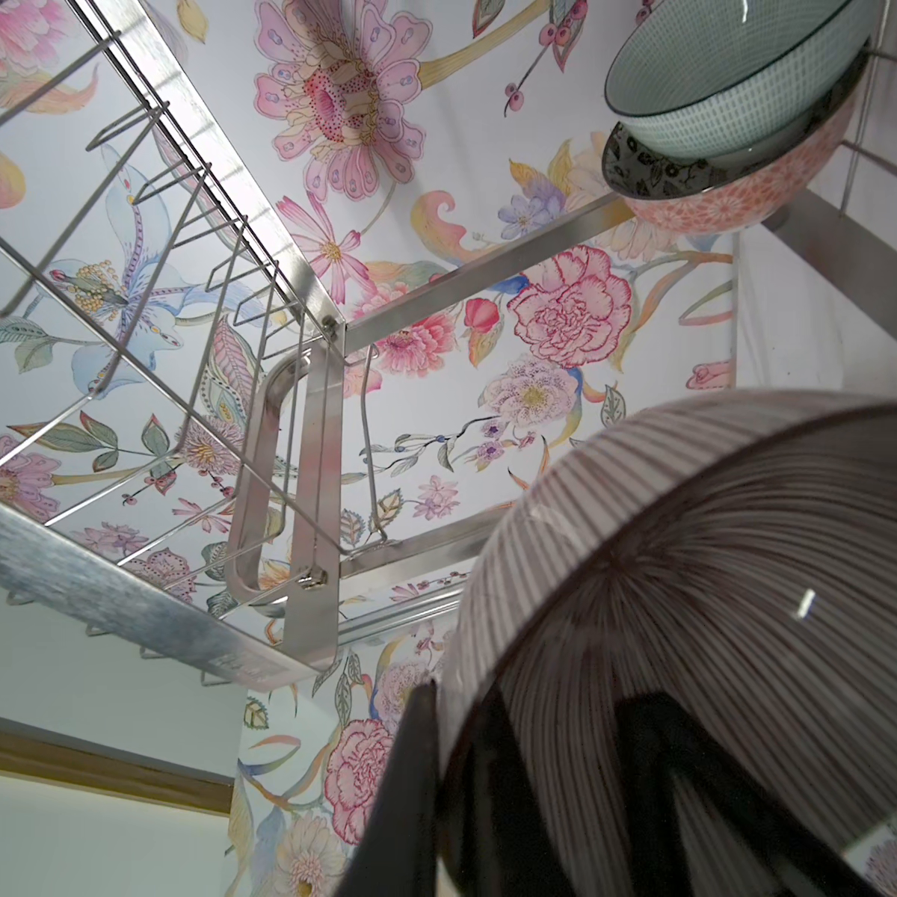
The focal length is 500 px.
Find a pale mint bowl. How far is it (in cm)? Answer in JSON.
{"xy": [703, 48], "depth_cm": 26.1}
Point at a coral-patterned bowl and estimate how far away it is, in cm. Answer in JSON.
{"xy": [693, 197], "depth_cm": 23.0}
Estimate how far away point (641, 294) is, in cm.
55.5
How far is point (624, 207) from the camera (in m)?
0.347
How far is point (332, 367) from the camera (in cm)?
35.2
